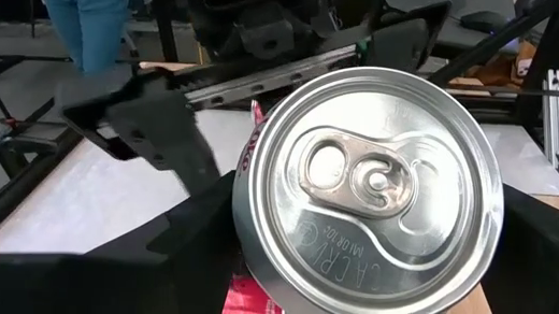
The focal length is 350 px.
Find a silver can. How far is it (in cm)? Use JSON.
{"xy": [369, 204], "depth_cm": 8.0}
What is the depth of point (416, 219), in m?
0.080
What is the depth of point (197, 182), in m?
0.168
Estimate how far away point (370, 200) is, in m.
0.081
